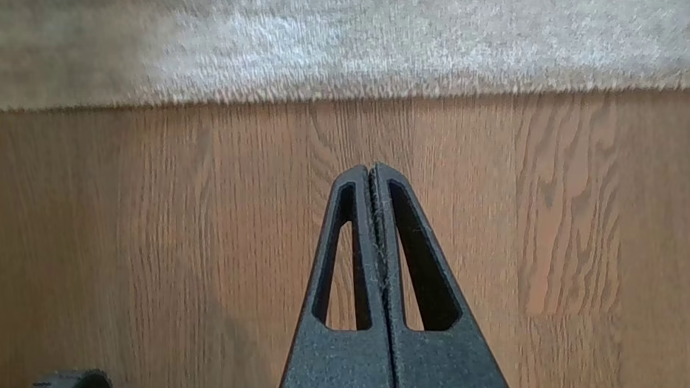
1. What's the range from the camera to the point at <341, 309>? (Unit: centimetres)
About 56.6 centimetres from the camera.
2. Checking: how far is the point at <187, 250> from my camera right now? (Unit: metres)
I'd say 0.591 metres.
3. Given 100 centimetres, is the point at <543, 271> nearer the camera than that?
Yes
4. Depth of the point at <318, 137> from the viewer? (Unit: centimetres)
Roughly 58.8 centimetres from the viewpoint.
